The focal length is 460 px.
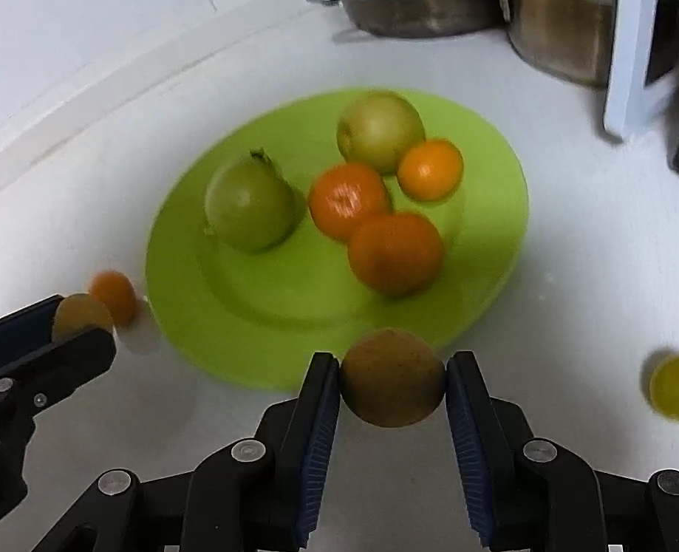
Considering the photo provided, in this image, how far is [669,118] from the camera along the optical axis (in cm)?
24.9

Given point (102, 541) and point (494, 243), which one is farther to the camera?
point (494, 243)

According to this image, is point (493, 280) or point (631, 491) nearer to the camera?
point (631, 491)

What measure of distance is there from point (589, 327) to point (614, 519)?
0.143 m

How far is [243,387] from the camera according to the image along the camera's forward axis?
0.214 metres

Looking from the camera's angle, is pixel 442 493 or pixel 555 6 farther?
pixel 555 6

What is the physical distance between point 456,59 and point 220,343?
0.297 m

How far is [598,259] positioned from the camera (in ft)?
0.672

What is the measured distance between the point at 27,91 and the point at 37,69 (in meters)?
0.028

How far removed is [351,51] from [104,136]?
0.270 m

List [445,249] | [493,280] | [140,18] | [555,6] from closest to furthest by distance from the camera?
1. [493,280]
2. [445,249]
3. [555,6]
4. [140,18]

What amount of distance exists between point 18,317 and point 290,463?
136 mm

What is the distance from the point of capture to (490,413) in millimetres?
90

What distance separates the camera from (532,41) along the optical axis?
29.5 centimetres

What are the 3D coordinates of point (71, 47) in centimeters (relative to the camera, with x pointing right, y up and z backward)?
(-30.3, 23.8, -39.0)

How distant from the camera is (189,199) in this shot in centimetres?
28.3

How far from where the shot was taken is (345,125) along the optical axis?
0.249 m

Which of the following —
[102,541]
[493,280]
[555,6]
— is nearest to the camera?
[102,541]

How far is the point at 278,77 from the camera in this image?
15.40 inches

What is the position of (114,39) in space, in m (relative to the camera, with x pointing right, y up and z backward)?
(-0.257, 0.252, -0.411)

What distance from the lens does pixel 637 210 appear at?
21.5 cm

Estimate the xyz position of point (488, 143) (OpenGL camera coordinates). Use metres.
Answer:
(0.085, 0.076, -0.244)

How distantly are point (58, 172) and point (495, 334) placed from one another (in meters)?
0.439
